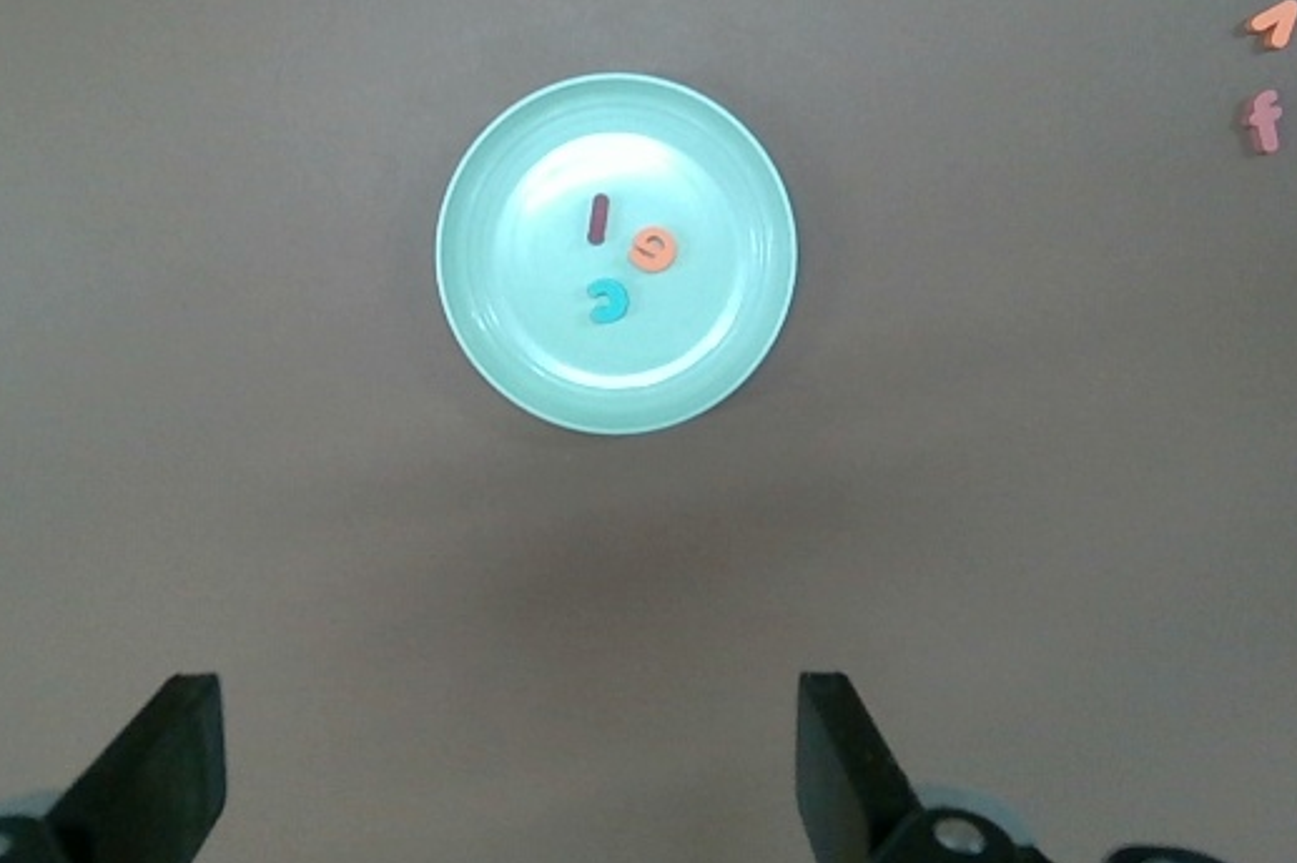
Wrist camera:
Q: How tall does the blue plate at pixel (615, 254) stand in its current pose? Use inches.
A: 0.8 inches
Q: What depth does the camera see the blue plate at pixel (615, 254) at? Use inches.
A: 21.7 inches
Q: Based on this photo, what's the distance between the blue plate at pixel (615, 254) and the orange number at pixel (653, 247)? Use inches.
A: 0.8 inches
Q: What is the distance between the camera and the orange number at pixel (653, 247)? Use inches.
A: 21.6 inches
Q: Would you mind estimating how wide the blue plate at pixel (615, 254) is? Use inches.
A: 7.7 inches
